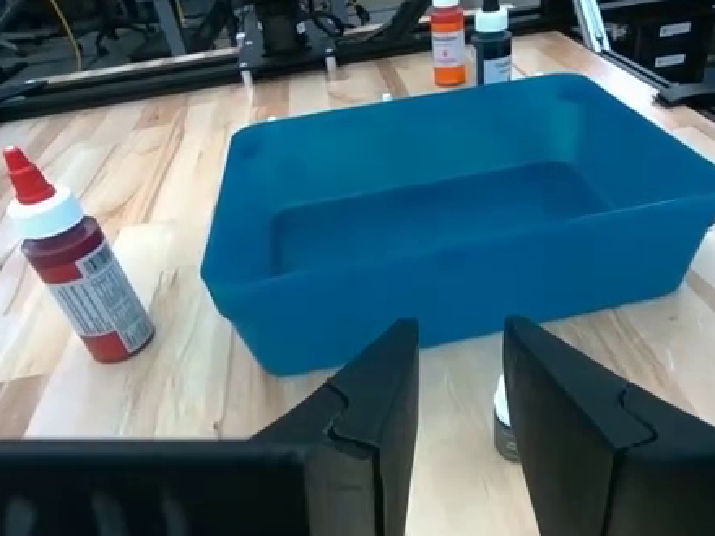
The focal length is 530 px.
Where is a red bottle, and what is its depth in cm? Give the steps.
Position in the image: (67, 249)
Opposite edges: (4, 154), (136, 351)
Span in pixels = √((136 − 4)² + (351 − 154)²) = 237 px
True span ≈ 11.7 cm
Distance from the camera = focal length × true span ÷ span in pixels = 530 × 11.7 ÷ 237 = 26.2 cm
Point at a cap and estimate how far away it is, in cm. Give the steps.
Position in the image: (46, 213)
Opposite edges: (11, 216), (47, 181)
Span in pixels = √((47 − 11)² + (216 − 181)²) = 50 px
True span ≈ 2.2 cm
Distance from the camera = focal length × true span ÷ span in pixels = 530 × 2.2 ÷ 50 = 23.3 cm
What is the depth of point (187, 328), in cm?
30.7
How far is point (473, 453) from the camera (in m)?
0.225
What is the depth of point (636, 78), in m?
0.554
